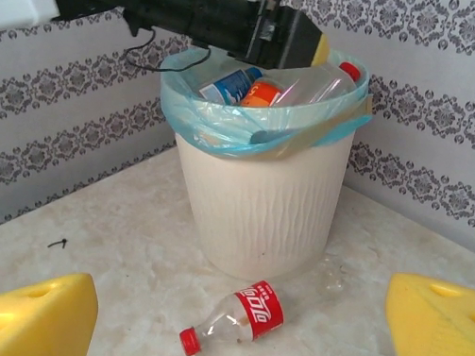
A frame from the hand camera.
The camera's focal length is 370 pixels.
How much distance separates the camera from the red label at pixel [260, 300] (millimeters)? 466 mm, roughly.
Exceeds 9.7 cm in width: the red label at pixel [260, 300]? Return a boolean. false
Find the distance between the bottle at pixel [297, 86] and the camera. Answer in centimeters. I'd estimate 48.9 cm.
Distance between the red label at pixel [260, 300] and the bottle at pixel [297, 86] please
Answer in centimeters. Straight line: 27.9 cm.
